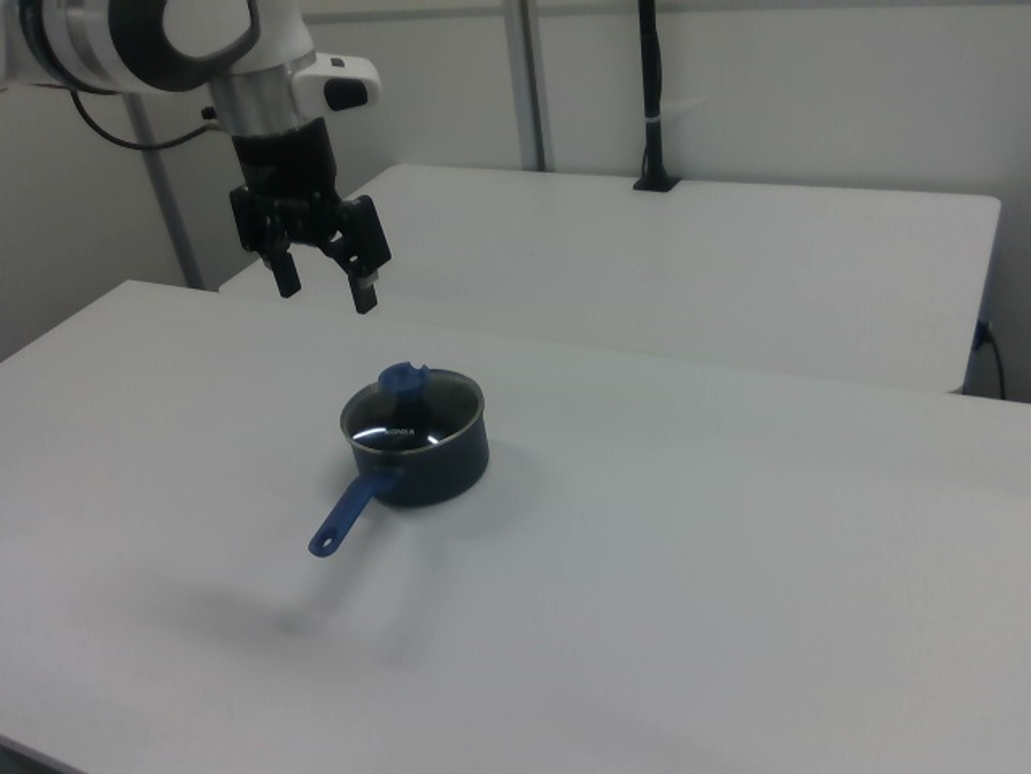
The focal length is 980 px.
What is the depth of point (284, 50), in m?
0.73
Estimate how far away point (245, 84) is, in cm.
72.7
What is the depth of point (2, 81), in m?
0.68
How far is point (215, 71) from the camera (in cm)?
68.0
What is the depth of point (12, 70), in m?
0.68
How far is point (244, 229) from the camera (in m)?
0.87
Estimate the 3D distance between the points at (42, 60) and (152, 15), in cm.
11.4
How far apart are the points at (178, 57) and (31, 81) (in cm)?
13.4
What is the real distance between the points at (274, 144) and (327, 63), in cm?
7.5
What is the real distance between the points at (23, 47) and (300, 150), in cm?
20.1
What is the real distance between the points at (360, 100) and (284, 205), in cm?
11.8
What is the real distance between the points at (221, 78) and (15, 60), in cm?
13.8
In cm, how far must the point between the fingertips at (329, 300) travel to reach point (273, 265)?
5.9
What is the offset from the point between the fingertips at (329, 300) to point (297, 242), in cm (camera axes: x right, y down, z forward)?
-2.0, -4.6, -3.8
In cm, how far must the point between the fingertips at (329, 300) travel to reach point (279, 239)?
7.0
